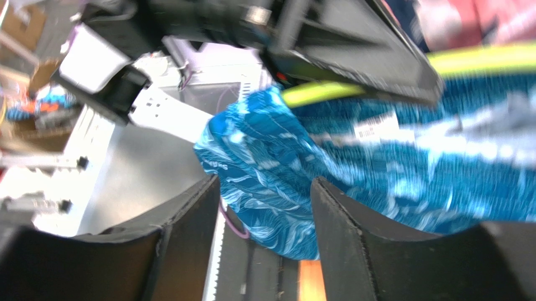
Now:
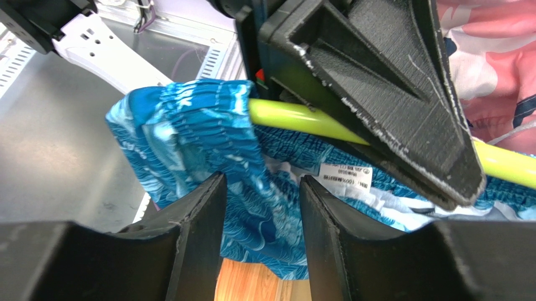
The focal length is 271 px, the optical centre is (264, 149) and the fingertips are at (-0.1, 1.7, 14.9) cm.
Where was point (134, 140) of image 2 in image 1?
[216, 157]
